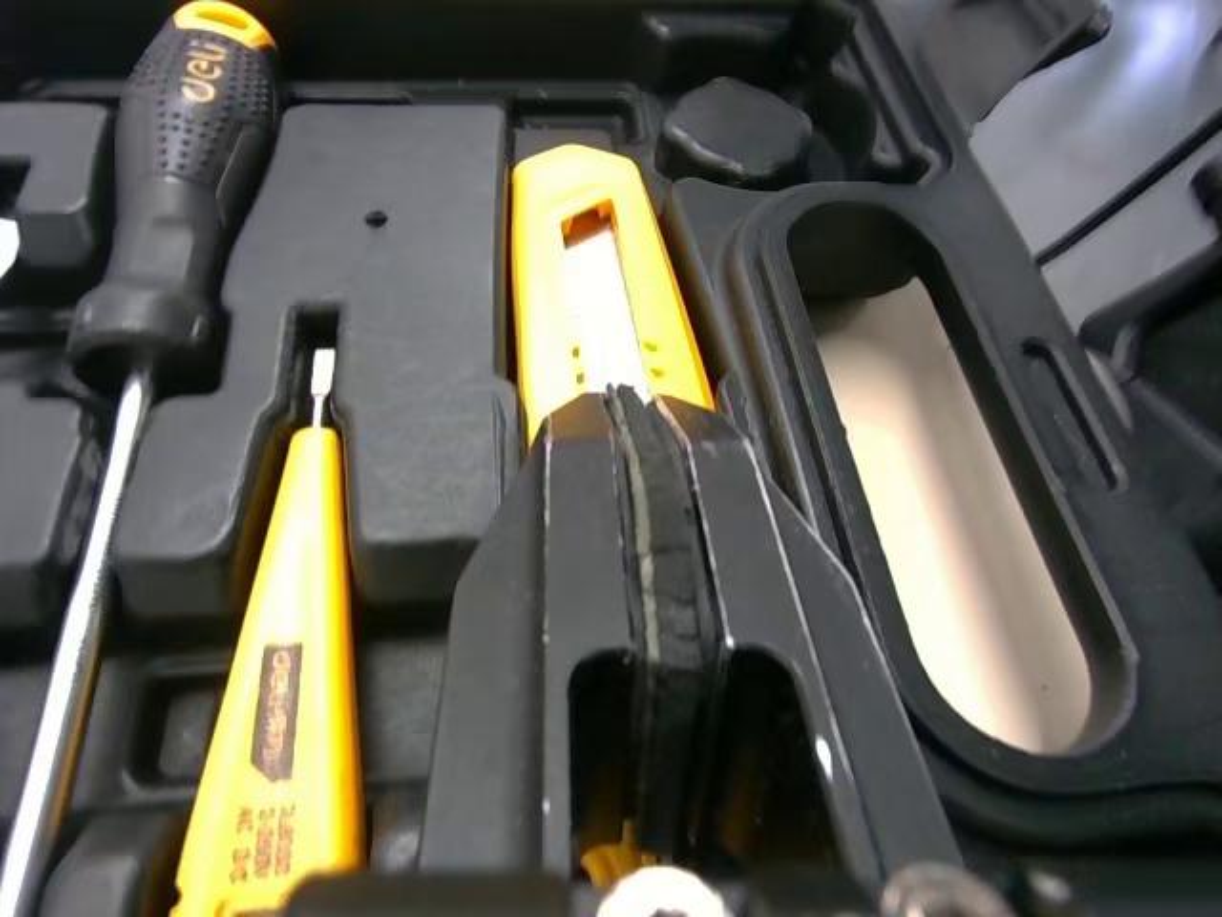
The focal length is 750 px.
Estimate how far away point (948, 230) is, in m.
0.13
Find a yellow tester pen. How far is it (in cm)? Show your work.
Position in the image: (596, 329)
Edges: (515, 298), (671, 270)
Size in pixels = sqrt((671 - 515)**2 + (298 - 270)**2) = 158 px
Real size ~ 2.6 cm
Depth = focal length * real size / size in pixels = 750 * 2.6 / 158 = 12.3 cm
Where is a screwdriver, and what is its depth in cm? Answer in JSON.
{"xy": [197, 106], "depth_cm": 13.1}
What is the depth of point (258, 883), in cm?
7.0
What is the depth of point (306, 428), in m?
0.11
